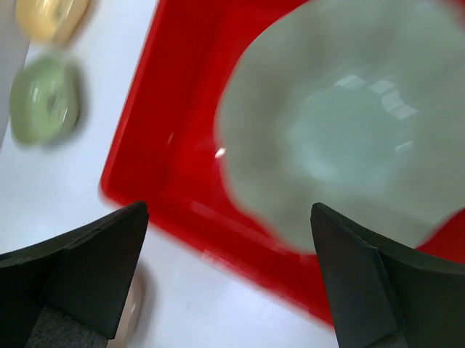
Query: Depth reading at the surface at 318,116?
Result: 0.288 m
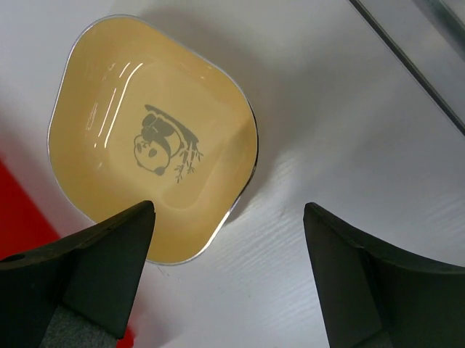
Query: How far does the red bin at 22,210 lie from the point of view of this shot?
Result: 0.261 m
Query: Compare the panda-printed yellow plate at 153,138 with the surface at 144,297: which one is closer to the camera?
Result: The panda-printed yellow plate at 153,138
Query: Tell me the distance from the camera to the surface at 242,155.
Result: 0.197 m
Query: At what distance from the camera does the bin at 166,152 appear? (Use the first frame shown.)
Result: 0.376 m
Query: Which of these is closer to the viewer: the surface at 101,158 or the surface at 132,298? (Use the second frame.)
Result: The surface at 132,298
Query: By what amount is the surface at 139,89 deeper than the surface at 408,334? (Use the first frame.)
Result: 0.250 m
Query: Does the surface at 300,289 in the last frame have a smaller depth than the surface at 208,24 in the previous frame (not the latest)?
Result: Yep
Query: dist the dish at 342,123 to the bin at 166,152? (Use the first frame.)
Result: 0.220 m
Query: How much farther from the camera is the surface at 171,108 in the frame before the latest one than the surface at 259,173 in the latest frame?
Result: 0.162 m
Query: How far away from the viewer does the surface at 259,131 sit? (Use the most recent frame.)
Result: 0.192 m
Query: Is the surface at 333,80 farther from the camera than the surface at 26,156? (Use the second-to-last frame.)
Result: Nope
